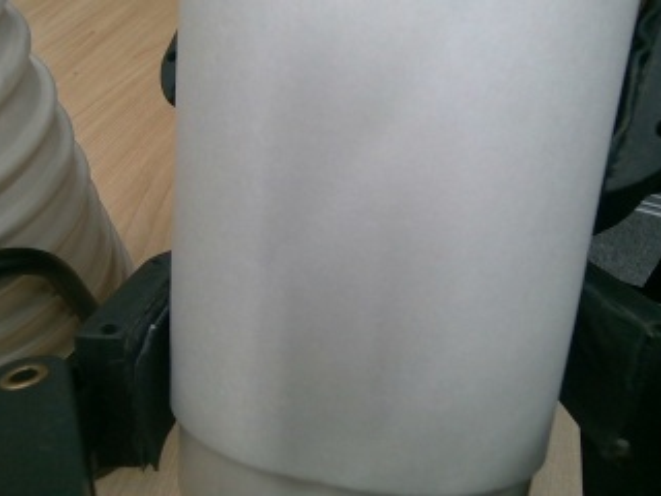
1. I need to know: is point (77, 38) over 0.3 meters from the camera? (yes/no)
Yes.
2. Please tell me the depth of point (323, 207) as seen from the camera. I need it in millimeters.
59 millimeters.
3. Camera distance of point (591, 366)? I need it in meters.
0.078 meters.
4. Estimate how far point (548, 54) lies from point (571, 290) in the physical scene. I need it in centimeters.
3.3 centimeters.
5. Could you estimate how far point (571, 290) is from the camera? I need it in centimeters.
6.7 centimeters.
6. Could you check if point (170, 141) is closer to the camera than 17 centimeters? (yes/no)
No.
